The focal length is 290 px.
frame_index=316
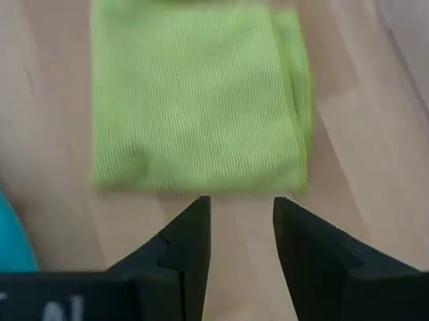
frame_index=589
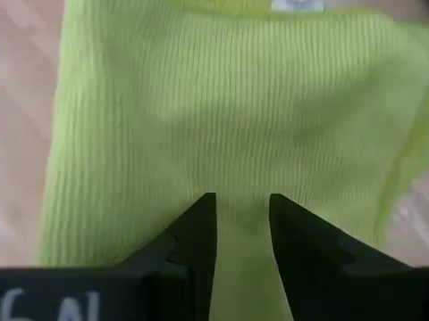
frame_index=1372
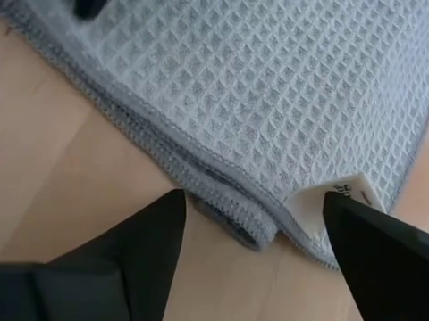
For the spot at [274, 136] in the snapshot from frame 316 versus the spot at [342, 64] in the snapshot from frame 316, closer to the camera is the spot at [274, 136] in the snapshot from frame 316.
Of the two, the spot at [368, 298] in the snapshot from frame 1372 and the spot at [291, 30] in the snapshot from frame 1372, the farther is the spot at [291, 30] in the snapshot from frame 1372.
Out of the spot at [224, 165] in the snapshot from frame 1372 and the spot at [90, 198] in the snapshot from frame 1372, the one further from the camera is the spot at [224, 165] in the snapshot from frame 1372.
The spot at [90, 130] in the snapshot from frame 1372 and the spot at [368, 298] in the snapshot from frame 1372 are 10.1 cm apart.
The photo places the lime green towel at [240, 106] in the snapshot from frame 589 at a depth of 12.4 cm.
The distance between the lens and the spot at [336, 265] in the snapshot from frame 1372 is 13.3 cm.
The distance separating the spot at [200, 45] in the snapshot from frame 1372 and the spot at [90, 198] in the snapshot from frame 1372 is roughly 7.4 cm.
